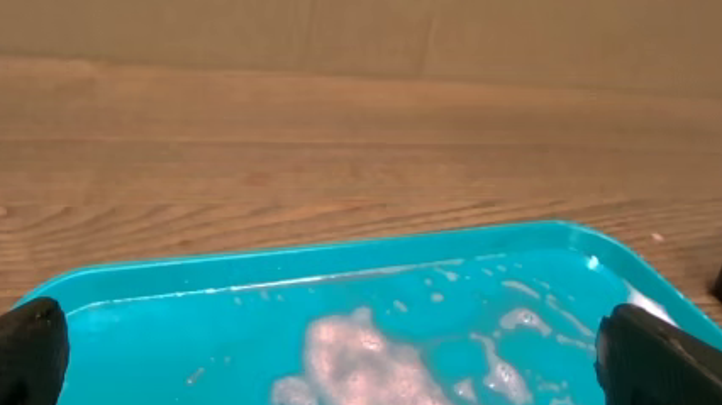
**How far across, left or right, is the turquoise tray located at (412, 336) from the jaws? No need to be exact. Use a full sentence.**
I need to move sideways to line up with the turquoise tray, and the move is 5 cm to the right.

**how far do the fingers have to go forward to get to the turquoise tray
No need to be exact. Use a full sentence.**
Along the tool axis, the turquoise tray sits beyond the tool tip by 16 cm.

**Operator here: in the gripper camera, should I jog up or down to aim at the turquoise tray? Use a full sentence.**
For the jaws to point directly at the turquoise tray, the camera frame direction is down.

